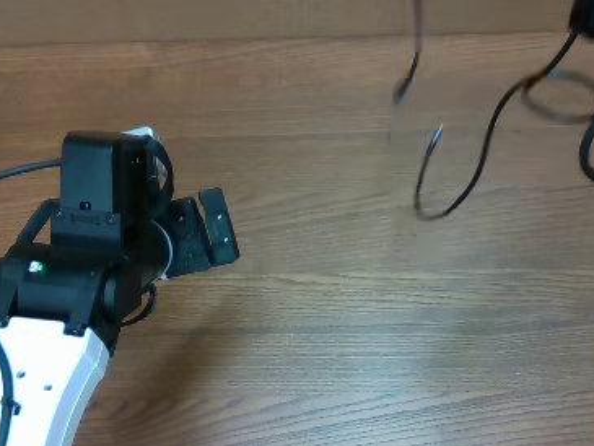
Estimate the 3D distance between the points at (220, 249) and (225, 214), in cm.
3.3
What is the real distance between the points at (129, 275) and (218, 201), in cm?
17.5
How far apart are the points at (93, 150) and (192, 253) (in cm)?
15.7
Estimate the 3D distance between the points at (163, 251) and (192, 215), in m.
0.048
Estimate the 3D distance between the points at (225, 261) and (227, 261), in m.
0.001
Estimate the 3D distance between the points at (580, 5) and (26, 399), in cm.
42.4
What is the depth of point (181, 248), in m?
0.647
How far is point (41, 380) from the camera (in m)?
0.442
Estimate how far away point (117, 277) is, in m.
0.483
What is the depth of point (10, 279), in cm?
47.0
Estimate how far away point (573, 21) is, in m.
0.491
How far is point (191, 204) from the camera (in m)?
0.637
